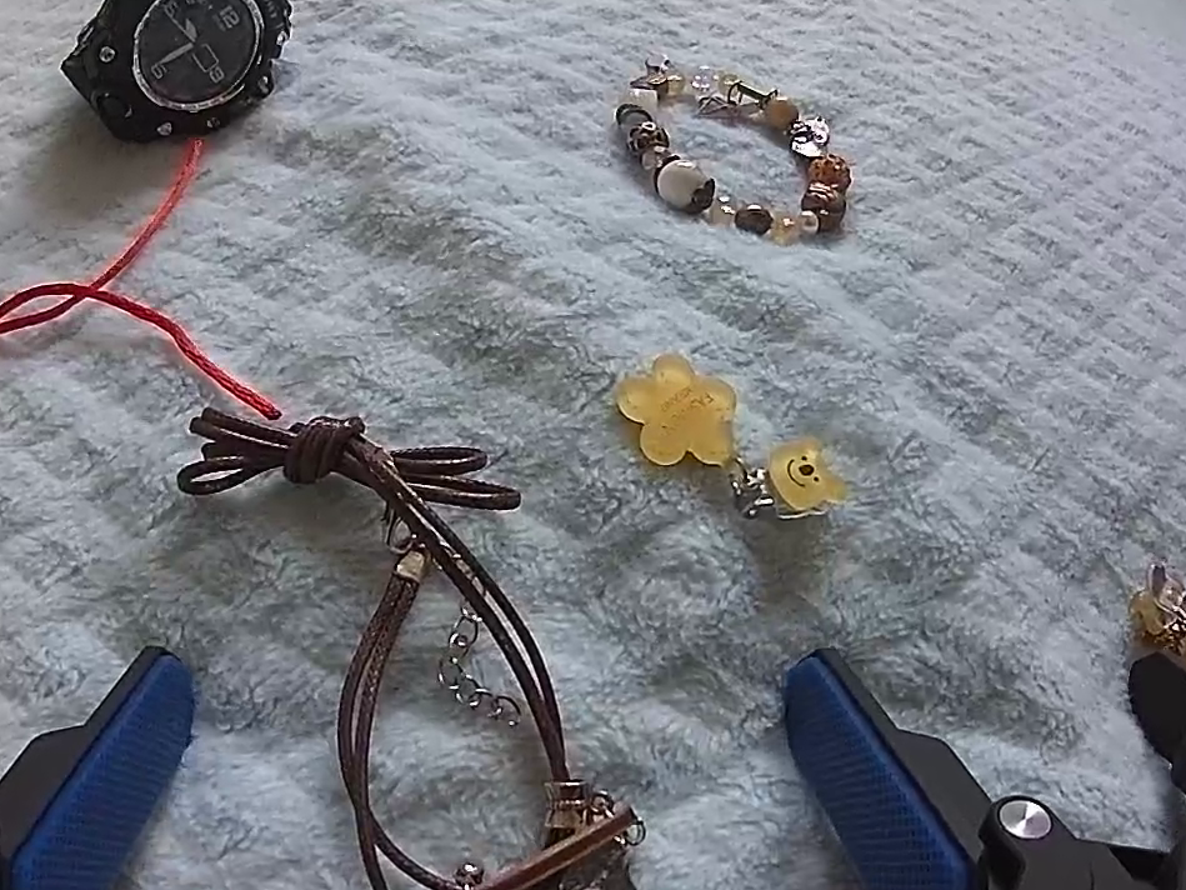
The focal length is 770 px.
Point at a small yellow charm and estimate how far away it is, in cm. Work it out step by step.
Location: (687, 411)
Endpoints: (620, 410), (737, 407)
Size in the image = sqrt((737 - 620)**2 + (410 - 407)**2) = 117 px
True size ~ 2.0 cm
Distance = focal length * true size / size in the image = 770 * 2.0 / 117 = 13.2 cm
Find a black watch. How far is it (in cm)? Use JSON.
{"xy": [188, 33], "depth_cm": 17.3}
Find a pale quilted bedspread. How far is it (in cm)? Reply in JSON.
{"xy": [1041, 355], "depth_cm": 14.0}
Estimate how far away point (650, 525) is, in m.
0.115
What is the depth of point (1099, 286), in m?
0.155
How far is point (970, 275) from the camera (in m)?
0.154
